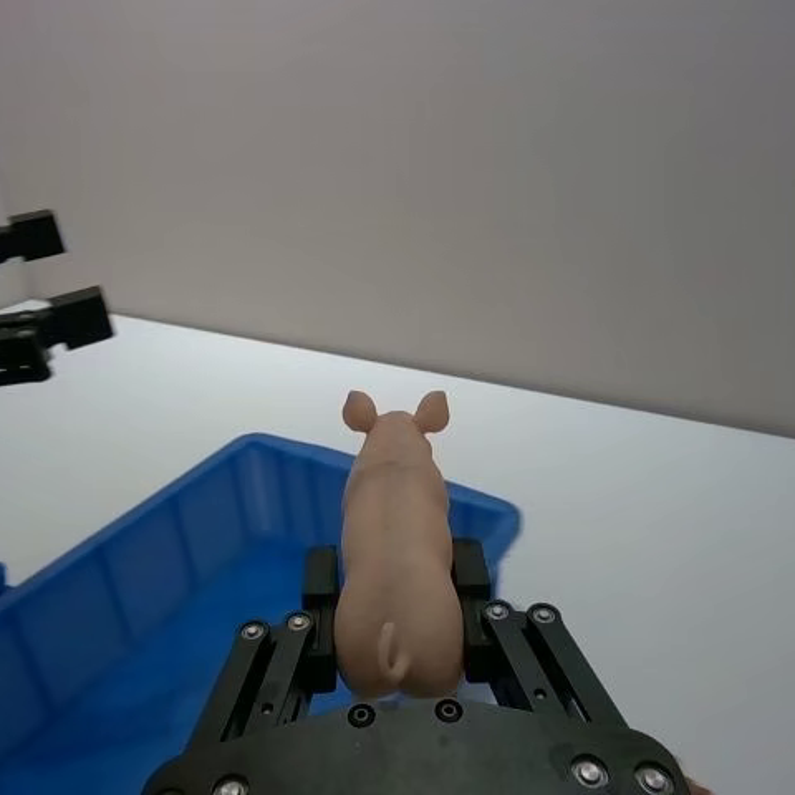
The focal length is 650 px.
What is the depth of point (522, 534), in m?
0.411
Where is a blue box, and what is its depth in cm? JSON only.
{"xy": [63, 691], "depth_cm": 30.7}
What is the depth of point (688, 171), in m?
0.453
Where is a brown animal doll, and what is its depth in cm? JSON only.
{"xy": [398, 621], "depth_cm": 13.6}
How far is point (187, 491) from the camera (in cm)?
35.5
